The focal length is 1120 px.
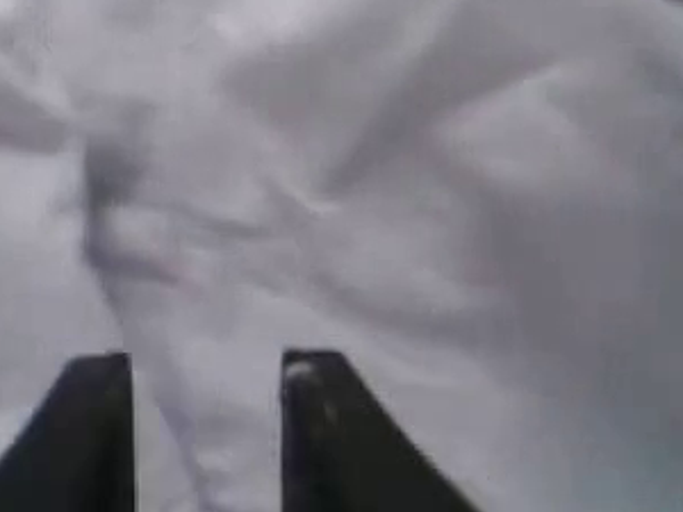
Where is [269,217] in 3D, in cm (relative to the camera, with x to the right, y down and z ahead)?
(-1.4, -0.7, 21.4)

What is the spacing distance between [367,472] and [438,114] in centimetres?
11.7

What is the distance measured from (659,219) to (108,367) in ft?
0.384

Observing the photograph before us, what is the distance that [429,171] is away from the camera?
0.206m

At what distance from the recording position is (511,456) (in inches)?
8.96

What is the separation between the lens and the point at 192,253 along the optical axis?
0.722 feet

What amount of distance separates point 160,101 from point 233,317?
0.046 meters

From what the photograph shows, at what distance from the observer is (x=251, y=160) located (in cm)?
21.0

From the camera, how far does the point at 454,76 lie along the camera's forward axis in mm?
198

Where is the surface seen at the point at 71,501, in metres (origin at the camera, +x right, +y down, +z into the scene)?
(-0.021, 0.019, 0.089)

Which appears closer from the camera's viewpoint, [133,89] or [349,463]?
[349,463]

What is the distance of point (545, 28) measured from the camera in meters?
0.192

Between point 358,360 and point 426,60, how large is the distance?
0.204 feet

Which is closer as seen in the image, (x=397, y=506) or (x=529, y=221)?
(x=397, y=506)

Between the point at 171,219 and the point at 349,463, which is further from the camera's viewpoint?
the point at 171,219

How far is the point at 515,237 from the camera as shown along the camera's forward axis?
0.682ft

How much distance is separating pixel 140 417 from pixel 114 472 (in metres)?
0.136

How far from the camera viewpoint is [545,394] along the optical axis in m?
0.223

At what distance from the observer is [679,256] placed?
0.663 ft

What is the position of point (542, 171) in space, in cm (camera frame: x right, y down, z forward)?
(3.5, -1.5, 20.1)

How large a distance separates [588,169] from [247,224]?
6.3 cm
